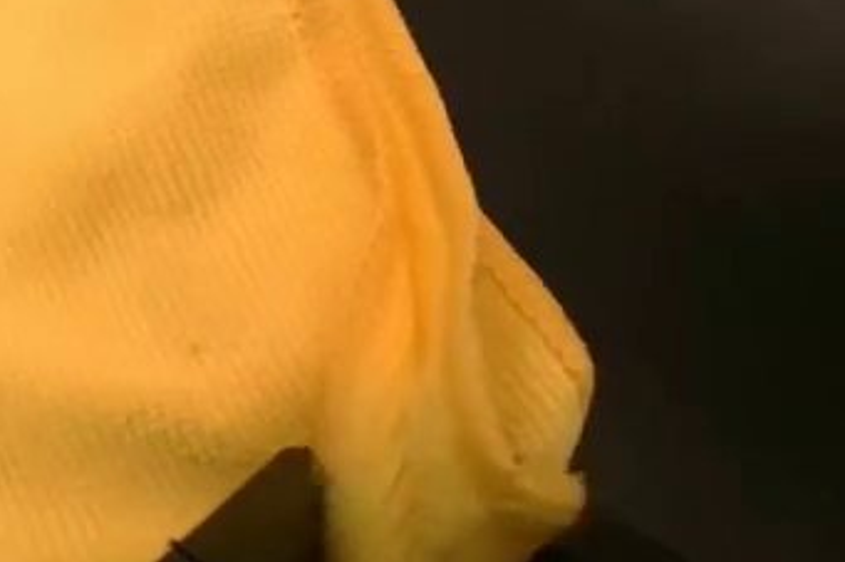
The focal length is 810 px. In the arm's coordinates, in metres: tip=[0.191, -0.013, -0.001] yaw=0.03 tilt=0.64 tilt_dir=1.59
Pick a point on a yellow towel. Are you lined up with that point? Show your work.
Yellow towel: pixel (3, 236)
Going straight down, the gripper lands at: (385, 477)
Offset right in the image: about -0.059 m
Offset up in the image: about 0.039 m
Image right, in the arm's axes = (cos(yaw), sin(yaw)) = (cos(0.03), sin(0.03)) = (1.000, 0.030)
Image up, in the arm's axes = (-sin(yaw), cos(yaw)) = (-0.030, 1.000)
Move = offset right * image right + offset up * image up = -0.059 * (1.000, 0.030) + 0.039 * (-0.030, 1.000) = (-0.060, 0.037) m
New position = tip + move = (0.191, -0.013) + (-0.060, 0.037) = (0.131, 0.024) m
Length of the move = sqrt((-0.060)^2 + 0.037^2) = 0.070 m
Lined up (within 0.02 m)? 0.070 >= 0.02, so no
